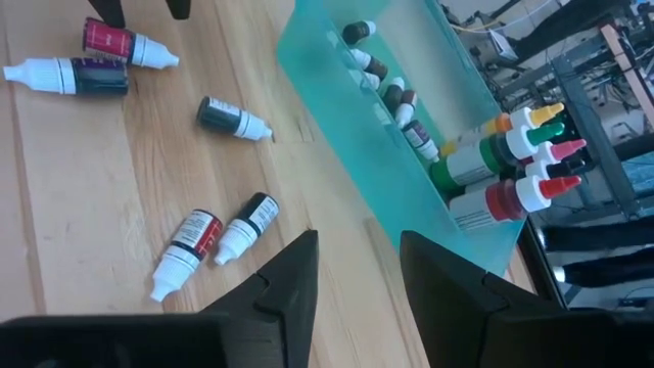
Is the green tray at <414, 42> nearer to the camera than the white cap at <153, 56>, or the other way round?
The white cap.
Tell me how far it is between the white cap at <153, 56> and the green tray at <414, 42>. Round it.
0.28 metres.
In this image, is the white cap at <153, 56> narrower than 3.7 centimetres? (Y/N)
Y.
